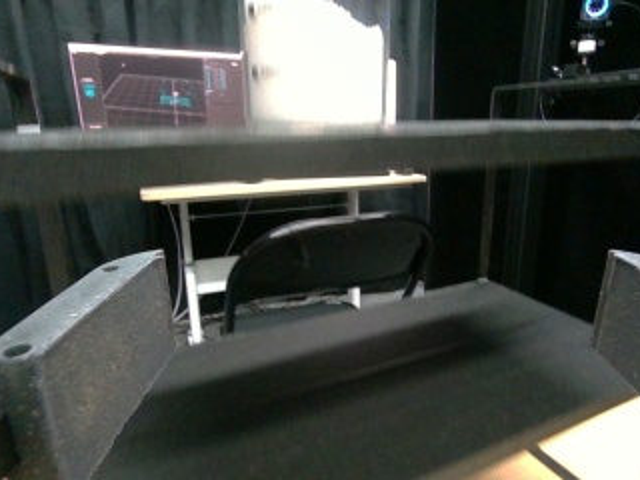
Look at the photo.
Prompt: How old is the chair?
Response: Can't tell from the photo

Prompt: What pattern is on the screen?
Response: It shows a grid of thin lines on a dark background.

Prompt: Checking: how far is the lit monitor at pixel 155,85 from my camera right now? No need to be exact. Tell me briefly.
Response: Close to 1.8 m.

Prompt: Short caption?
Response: Curtained workspace with desk and screen

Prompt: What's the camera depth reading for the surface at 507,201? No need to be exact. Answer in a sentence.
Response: It's 1.5 m away.

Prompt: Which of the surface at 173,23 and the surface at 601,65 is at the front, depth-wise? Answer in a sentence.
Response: The surface at 601,65 is in front.

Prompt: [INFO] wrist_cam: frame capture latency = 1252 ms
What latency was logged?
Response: The logged frame capture latency was 1252 ms.

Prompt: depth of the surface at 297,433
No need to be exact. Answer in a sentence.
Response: It's roughly 0.4 m from the lens.

